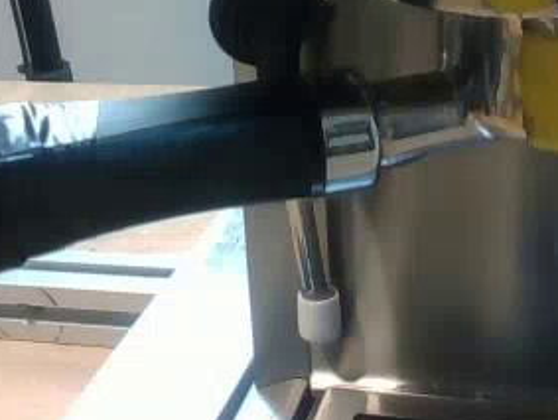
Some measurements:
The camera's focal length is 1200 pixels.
The distance from the camera to the spot at column 458, row 251 is 34.3 centimeters.
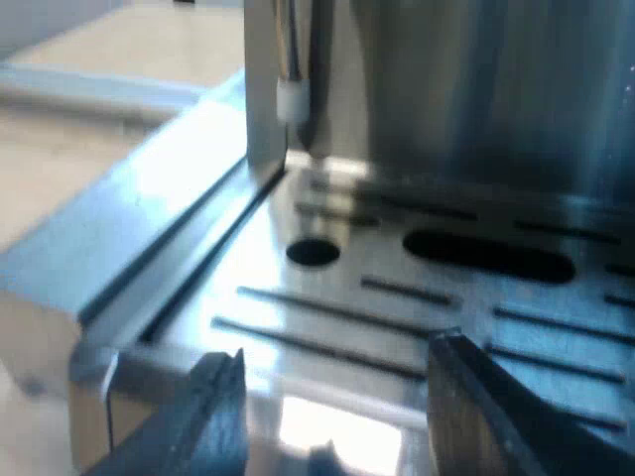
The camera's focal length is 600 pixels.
The distance from the camera to the spot at column 534, row 142 is 22.0 centimeters.
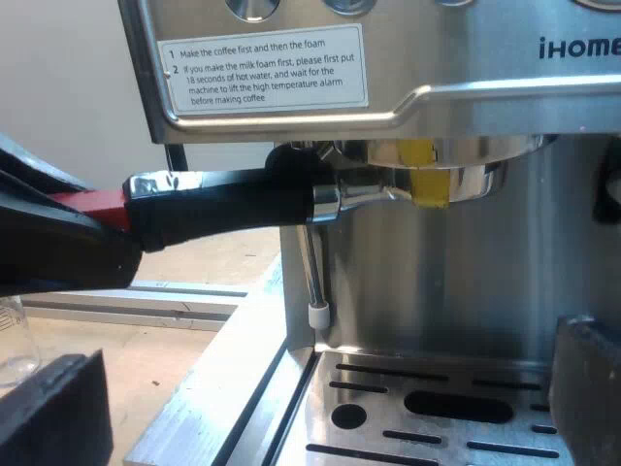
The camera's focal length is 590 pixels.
The distance from the camera to the spot at column 421, row 243 is 32.6 centimeters.
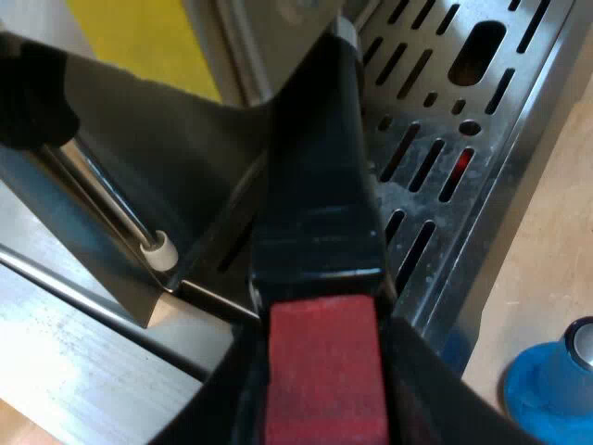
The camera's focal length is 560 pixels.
The distance from the camera to the spot at column 214, row 185 is 27.3 centimeters.
